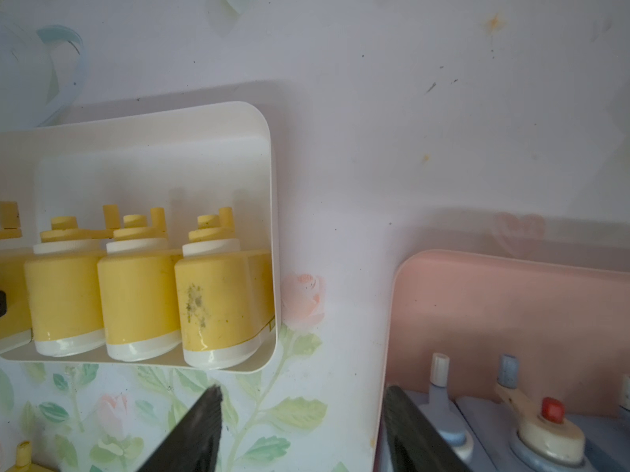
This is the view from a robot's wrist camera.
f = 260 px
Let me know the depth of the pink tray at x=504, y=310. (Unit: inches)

8.2 in.

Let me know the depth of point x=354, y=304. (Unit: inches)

8.8 in.

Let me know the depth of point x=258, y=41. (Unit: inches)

9.1 in.

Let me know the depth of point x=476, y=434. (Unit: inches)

6.6 in.

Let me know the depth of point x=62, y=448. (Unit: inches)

10.3 in.

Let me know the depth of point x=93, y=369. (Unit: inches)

10.0 in.

